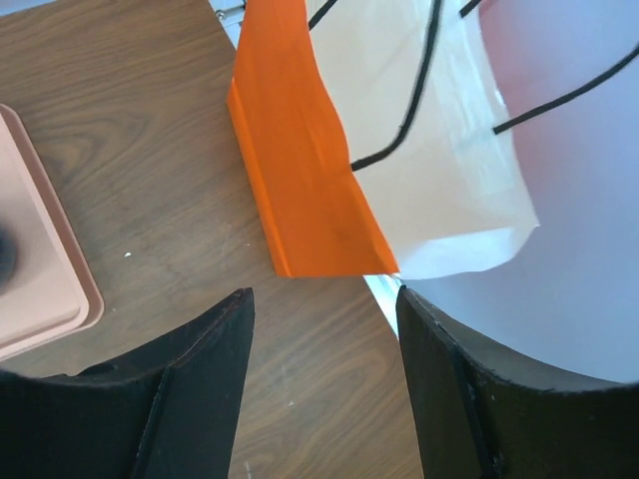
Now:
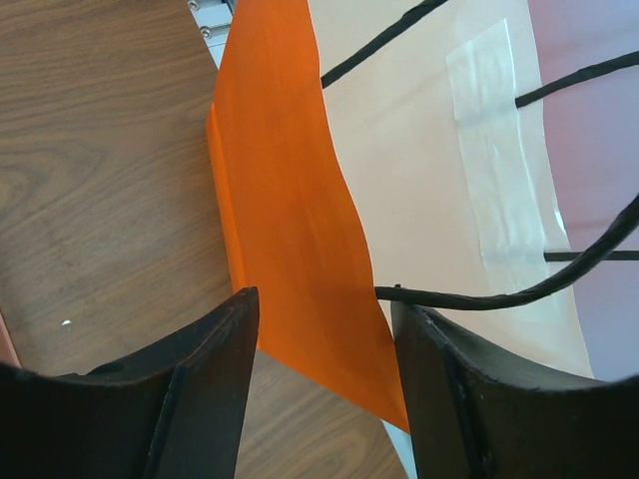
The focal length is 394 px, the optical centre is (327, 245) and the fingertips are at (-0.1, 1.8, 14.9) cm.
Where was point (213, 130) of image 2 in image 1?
[234, 98]
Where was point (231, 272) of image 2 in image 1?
[259, 212]
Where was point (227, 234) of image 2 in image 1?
[253, 181]
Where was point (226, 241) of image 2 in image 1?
[252, 188]
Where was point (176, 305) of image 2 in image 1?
[213, 240]
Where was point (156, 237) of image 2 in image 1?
[192, 184]
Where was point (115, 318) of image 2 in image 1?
[165, 251]
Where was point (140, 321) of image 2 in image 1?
[184, 253]
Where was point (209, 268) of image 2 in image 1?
[237, 210]
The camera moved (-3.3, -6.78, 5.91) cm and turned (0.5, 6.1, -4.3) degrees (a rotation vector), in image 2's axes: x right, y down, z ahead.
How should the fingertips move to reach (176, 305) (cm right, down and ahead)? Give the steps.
Same point in image 1: (213, 240)
Lens distortion: small
With the camera's turn undone = (213, 240) rotated by (-0.5, -6.1, 4.3) degrees = (167, 233)
Parallax in y = 233 - 305 = -72 px
Pixels from centre = 233 - 245 = -12 px
Depth = (focal length * move down - pixels from centre * move ahead) / parallax = (394 * (-6.78) - (-12) * 5.91) / (-72) = (-2671.32 - (-70.92)) / (-72) = -2600.4 / (-72) = 36.1 cm
Right of the camera = (x - centre x) * depth / focal length = (176 - 327) * 36.1 / 394 = -13.8 cm
Down from the camera = (y - centre y) * depth / focal length = (305 - 245) * 36.1 / 394 = 5.5 cm
From the fingertips = (right, down, depth) - fingertips = (-13.8, 5.5, 36.1) - (-0.1, 1.8, 14.9) = (-13.7, 3.7, 21.2) cm
Is that point where the fingertips would close? no
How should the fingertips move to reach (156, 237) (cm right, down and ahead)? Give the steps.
Same point in image 1: (192, 184)
Lens distortion: small
With the camera's turn undone = (192, 184) rotated by (-0.5, -6.1, 4.3) degrees = (149, 173)
Parallax in y = 173 - 237 = -64 px
Pixels from centre = 173 - 245 = -72 px
Depth = (focal length * move down - pixels from centre * move ahead) / parallax = (394 * (-6.78) - (-72) * 5.91) / (-64) = (-2671.32 - (-425.52)) / (-64) = -2245.8 / (-64) = 35.1 cm
Right of the camera = (x - centre x) * depth / focal length = (156 - 327) * 35.1 / 394 = -15.2 cm
Down from the camera = (y - centre y) * depth / focal length = (237 - 245) * 35.1 / 394 = -0.7 cm
From the fingertips = (right, down, depth) - fingertips = (-15.2, -0.7, 35.1) - (-0.1, 1.8, 14.9) = (-15.1, -2.5, 20.2) cm
Is that point where the fingertips would close? no
